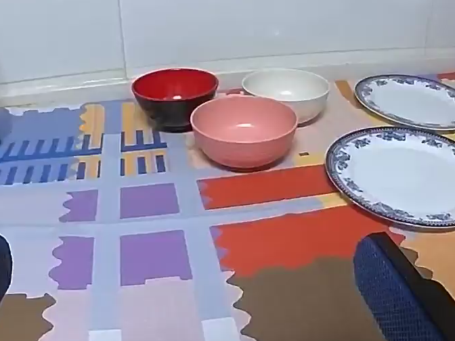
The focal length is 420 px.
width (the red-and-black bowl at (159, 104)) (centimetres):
9.4
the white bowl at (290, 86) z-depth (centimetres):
63.2
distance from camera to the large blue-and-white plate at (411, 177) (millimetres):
434
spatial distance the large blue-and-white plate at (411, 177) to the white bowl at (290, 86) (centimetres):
25.2
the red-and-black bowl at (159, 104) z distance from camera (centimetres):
53.1
